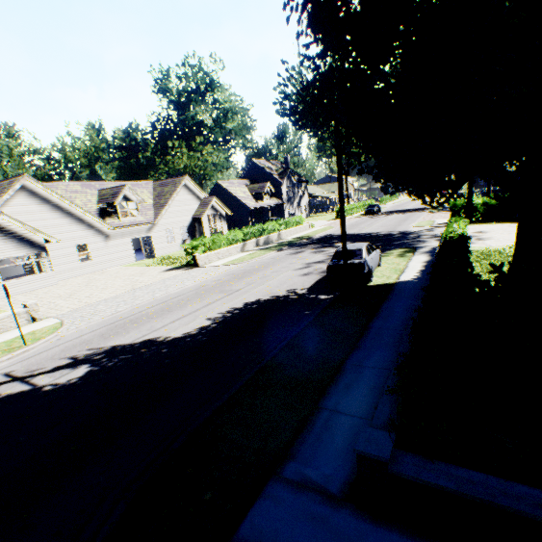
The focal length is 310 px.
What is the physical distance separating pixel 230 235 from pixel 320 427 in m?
22.9

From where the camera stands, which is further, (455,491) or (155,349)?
(155,349)

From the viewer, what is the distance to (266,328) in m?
10.5

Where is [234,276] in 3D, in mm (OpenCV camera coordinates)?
(-2161, 372, 18673)

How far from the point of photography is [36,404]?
773 cm

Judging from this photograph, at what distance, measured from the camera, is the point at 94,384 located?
27.3 feet

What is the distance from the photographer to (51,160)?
69.5 meters

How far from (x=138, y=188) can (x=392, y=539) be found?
37.4 meters

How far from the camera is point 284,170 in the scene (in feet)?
179

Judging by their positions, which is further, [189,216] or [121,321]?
[189,216]

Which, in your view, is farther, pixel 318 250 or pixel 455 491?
pixel 318 250

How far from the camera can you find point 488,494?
3198 millimetres

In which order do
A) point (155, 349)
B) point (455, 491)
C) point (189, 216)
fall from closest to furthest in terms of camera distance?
point (455, 491) → point (155, 349) → point (189, 216)

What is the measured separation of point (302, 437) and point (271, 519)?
4.91ft

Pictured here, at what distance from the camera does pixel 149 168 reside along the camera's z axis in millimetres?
75503

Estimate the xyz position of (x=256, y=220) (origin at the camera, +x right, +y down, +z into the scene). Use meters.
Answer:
(-2.26, -8.18, 51.38)

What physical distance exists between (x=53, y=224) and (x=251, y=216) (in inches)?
1171

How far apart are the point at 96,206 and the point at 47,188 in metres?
5.61

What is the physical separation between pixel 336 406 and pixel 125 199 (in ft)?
95.7

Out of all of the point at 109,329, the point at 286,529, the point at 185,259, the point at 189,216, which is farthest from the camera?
the point at 189,216

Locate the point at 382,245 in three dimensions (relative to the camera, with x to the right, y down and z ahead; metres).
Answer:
(8.44, -1.93, 22.90)

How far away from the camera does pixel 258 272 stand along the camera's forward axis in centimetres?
1893

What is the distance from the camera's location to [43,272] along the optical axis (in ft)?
74.6
